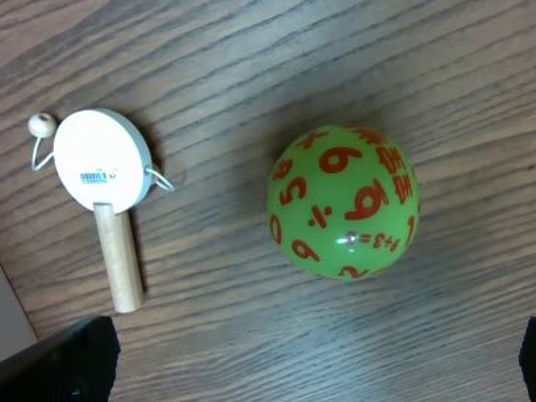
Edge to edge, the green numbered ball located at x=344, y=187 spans 59 millimeters.
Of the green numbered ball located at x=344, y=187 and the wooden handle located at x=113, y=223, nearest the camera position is the green numbered ball.
